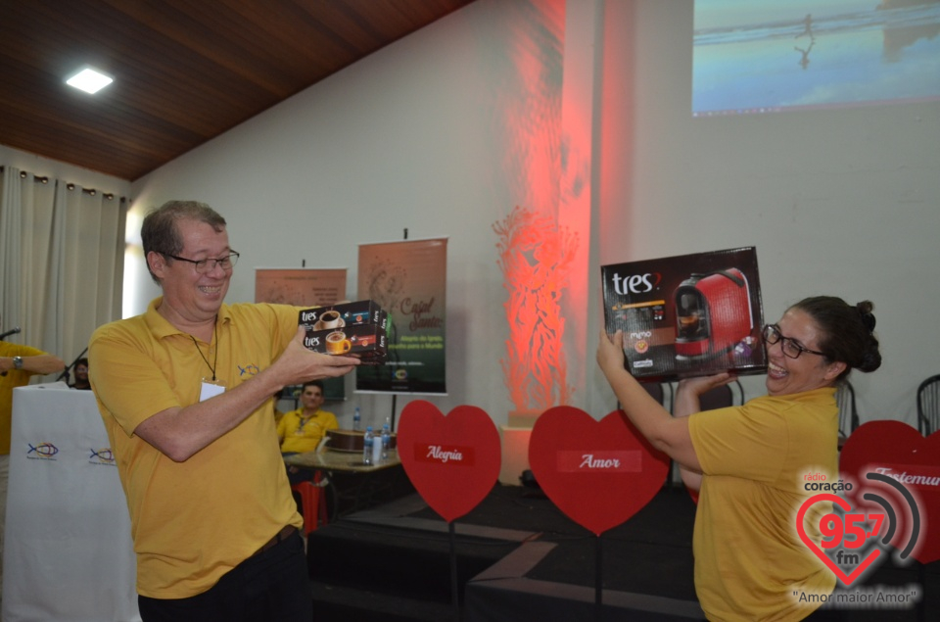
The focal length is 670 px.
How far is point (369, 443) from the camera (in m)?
4.779
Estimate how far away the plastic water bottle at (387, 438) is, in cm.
505.1
